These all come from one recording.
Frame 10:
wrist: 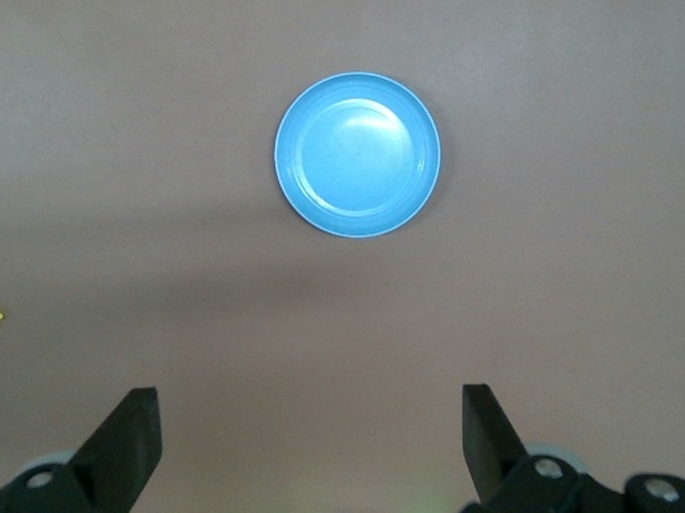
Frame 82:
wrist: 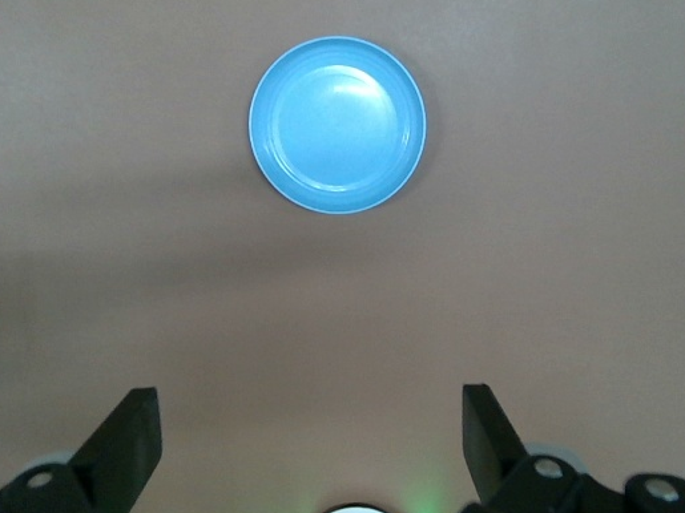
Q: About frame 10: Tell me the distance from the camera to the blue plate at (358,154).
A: 63.1 cm.
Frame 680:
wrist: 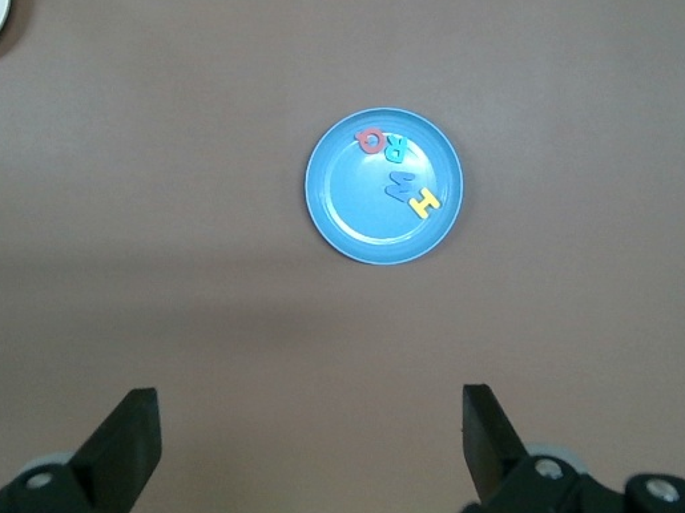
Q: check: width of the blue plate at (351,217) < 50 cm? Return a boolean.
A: True
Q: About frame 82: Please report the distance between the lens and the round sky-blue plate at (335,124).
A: 59.0 cm.
